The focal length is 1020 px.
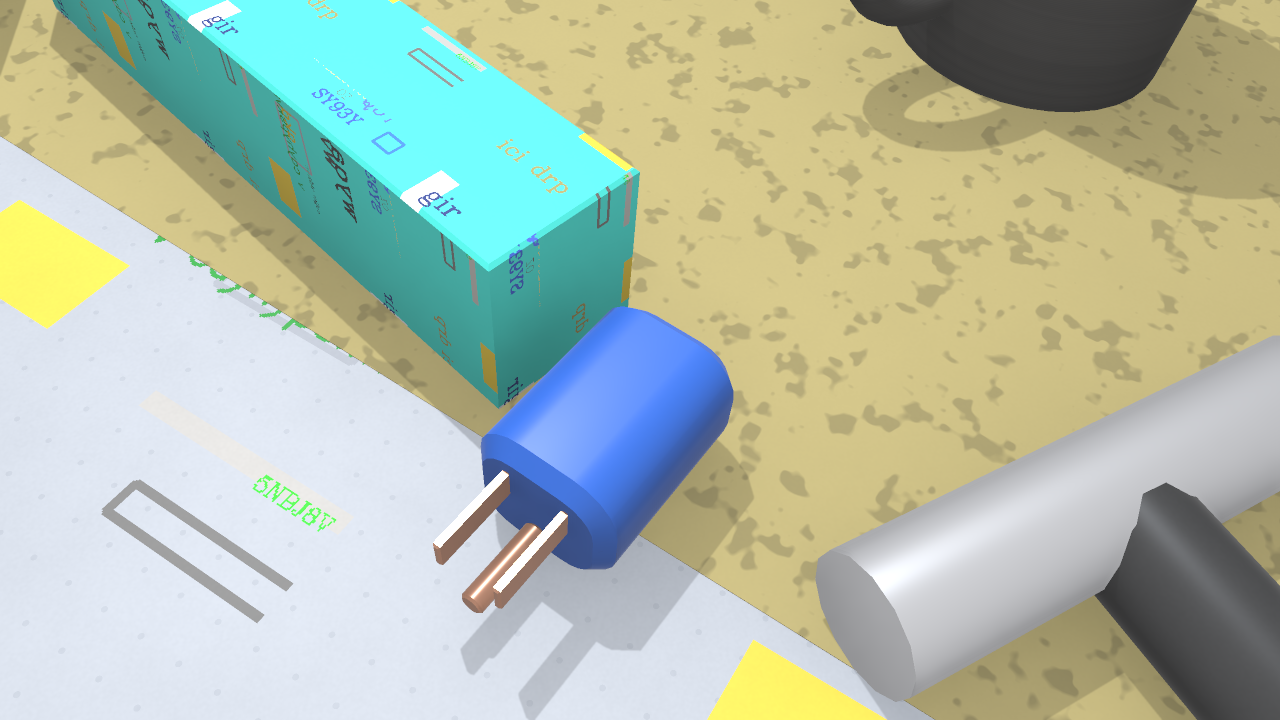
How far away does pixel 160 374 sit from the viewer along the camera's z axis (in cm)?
20.8

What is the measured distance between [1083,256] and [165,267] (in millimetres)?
212

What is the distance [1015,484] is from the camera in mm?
176

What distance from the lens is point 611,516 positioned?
169 millimetres

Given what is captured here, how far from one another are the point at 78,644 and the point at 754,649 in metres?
0.12

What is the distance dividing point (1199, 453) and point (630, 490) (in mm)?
101

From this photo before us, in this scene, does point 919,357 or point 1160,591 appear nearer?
point 1160,591

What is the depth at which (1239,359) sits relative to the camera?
200 millimetres

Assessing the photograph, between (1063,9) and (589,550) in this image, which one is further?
(1063,9)

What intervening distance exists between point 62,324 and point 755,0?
204mm

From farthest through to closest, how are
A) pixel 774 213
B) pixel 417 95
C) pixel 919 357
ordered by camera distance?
pixel 774 213 → pixel 919 357 → pixel 417 95

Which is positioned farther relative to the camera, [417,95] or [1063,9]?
[1063,9]

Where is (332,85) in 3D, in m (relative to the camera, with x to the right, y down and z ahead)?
(-0.060, -0.054, 0.200)

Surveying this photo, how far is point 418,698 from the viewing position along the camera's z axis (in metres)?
0.17

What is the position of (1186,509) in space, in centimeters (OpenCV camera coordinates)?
(9.3, 2.6, 17.5)

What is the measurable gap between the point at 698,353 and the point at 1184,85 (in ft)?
0.64

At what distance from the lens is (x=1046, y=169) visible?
265 mm

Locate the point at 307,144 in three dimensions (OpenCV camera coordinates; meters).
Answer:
(-0.065, -0.042, 0.201)

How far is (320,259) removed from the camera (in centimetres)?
23.0

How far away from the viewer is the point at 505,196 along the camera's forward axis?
0.18 m

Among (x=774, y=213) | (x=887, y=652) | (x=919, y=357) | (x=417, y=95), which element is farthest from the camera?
(x=774, y=213)

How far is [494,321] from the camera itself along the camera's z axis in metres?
0.19

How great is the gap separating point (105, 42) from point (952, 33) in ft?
0.73
